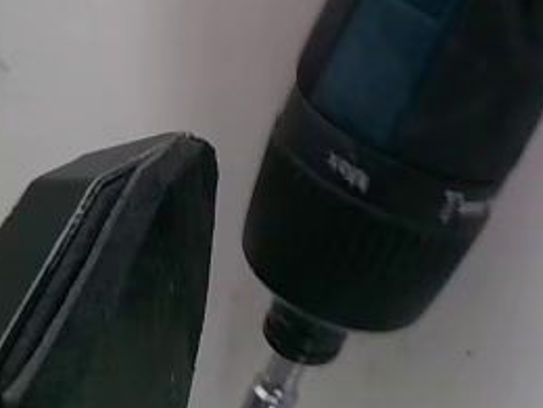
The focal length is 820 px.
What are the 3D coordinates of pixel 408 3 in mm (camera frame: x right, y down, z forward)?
(19, -28, 111)

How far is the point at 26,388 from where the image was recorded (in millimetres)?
63

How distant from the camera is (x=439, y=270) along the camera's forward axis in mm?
130

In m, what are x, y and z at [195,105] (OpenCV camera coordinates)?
(-0.014, -0.019, 0.166)

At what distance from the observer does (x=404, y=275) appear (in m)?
0.13

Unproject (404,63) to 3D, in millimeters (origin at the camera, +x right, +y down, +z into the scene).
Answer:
(19, -20, 114)

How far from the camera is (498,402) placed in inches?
6.27

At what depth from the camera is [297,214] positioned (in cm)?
12.9

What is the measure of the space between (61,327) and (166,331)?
1.9 centimetres

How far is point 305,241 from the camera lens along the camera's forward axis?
5.10 inches

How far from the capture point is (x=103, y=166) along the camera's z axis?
8.4cm

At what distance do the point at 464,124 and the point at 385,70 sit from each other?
14 mm

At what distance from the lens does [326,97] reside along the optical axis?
0.402 feet

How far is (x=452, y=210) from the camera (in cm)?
12.3
